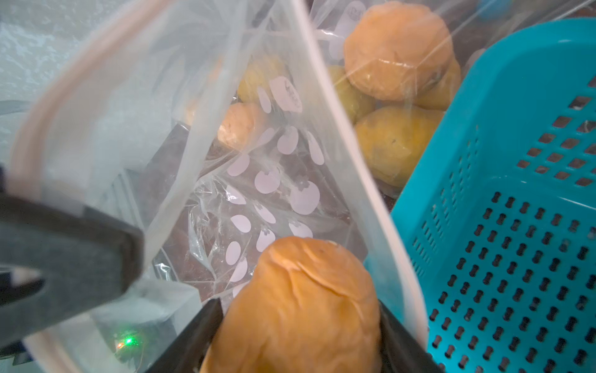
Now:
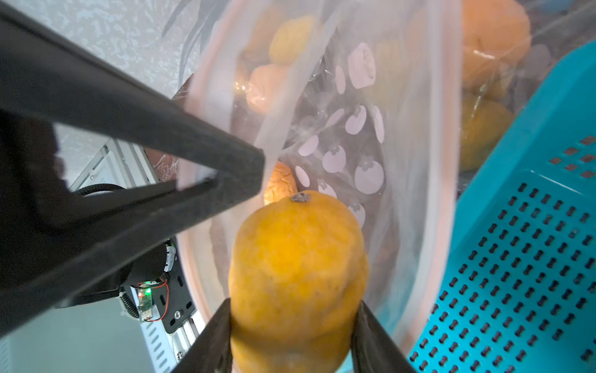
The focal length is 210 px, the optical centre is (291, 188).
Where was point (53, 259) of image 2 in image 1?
moved
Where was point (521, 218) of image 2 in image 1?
[501, 231]
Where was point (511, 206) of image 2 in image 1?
[487, 219]
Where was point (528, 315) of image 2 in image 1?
[528, 355]
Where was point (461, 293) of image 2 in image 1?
[444, 329]
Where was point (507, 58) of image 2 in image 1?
[427, 65]
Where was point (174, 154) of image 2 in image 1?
moved
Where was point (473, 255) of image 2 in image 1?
[453, 280]
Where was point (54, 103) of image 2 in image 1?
moved
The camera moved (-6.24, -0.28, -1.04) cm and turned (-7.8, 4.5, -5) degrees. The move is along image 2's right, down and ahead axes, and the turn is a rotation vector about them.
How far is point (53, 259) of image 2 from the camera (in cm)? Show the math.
In image 1: it moved, so can't triangulate
Estimated depth ~ 5.2 cm
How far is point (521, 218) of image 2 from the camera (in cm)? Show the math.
In image 1: (501, 231)
Lens distortion: small
Without the rotation = (501, 231) rotated by (7.8, -4.5, 5) degrees = (463, 216)
Disparity in x = 463 - 521 = -58 px
Pixels from centre = 463 - 291 = 172 px
Depth = (focal length * move right - pixels from centre * move ahead) / disparity = (210 * (-6.24) - 172 * (-1.04)) / (-58) = (-1310.4 - (-178.88)) / (-58) = -1131.52 / (-58) = 19.5 cm
